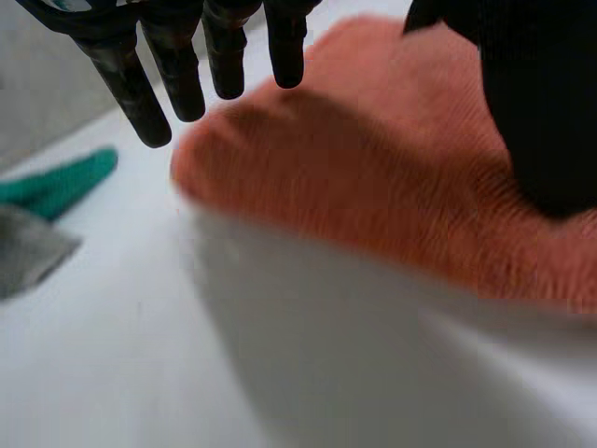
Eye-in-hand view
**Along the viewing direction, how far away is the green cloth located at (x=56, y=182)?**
About 307 millimeters.

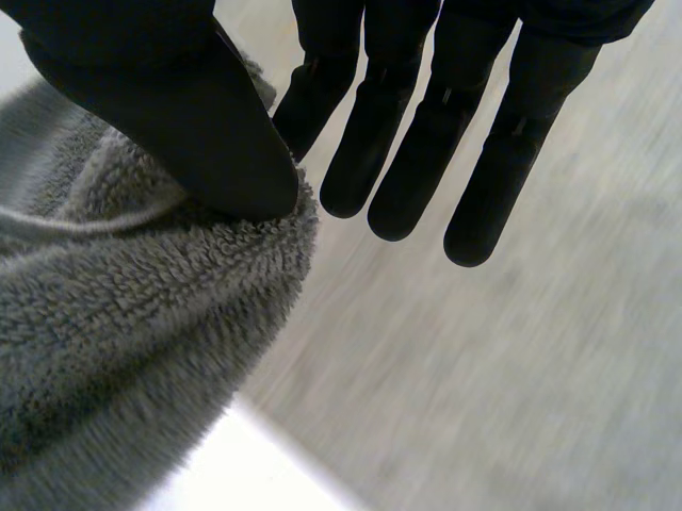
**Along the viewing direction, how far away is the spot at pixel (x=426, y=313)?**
About 620 millimeters.

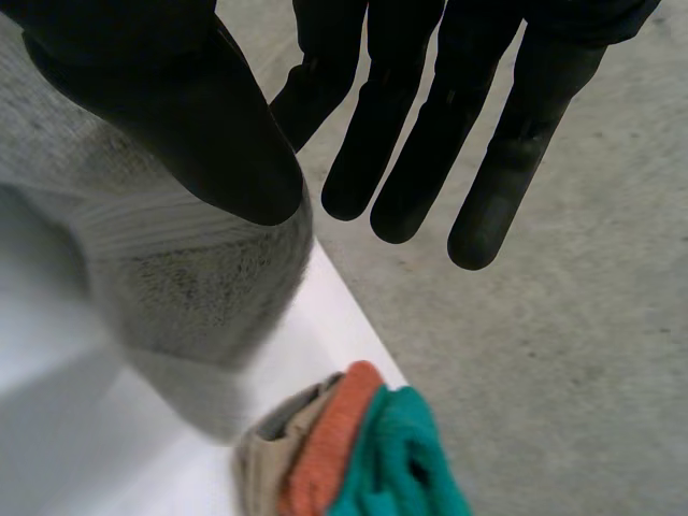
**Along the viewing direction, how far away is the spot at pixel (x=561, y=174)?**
About 603 millimeters.

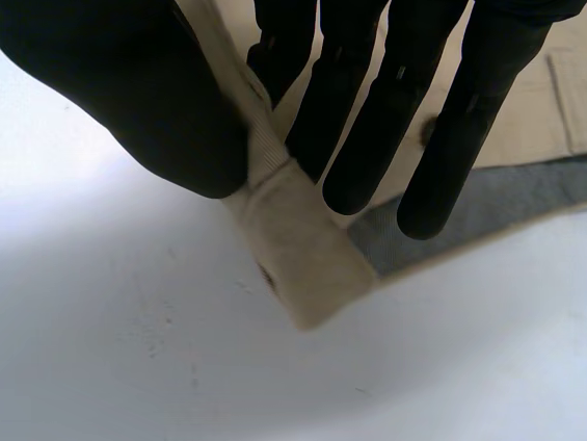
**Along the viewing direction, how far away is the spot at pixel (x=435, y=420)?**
About 165 millimeters.

